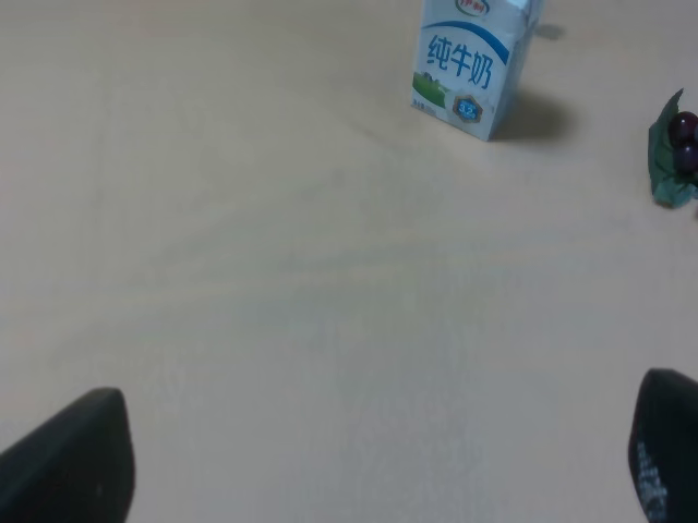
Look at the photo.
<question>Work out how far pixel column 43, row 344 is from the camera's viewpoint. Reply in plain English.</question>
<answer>38.2 cm, roughly.</answer>
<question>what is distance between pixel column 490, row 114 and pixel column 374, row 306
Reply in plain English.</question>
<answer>Around 15.7 cm, point to point.</answer>
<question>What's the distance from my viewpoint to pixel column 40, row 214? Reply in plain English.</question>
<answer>It's 43.0 cm away.</answer>
